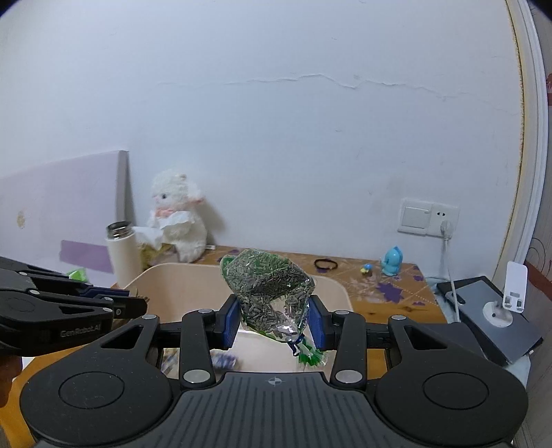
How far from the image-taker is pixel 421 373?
0.053 m

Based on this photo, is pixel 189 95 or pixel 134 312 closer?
pixel 134 312

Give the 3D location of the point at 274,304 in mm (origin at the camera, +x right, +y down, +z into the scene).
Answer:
(0, 32, 131)

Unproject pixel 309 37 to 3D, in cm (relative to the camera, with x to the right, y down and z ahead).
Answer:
(8.6, -49.4, 47.2)

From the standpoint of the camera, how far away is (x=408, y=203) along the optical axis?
591 mm

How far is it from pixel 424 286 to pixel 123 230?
0.673 m

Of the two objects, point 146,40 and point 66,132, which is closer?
point 146,40

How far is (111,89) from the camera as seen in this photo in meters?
0.591

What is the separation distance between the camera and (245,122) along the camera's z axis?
1.927 feet

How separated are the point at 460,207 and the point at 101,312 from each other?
2.499 ft

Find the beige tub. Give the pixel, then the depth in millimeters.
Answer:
[173,286], 396 millimeters

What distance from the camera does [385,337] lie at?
8.5 cm

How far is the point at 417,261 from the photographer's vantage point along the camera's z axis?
645mm

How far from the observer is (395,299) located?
1.632 ft

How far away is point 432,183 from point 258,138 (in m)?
0.458

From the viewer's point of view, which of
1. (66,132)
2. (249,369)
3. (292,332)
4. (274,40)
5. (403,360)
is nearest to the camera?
(403,360)

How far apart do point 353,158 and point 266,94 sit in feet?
0.861

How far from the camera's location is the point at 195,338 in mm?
76
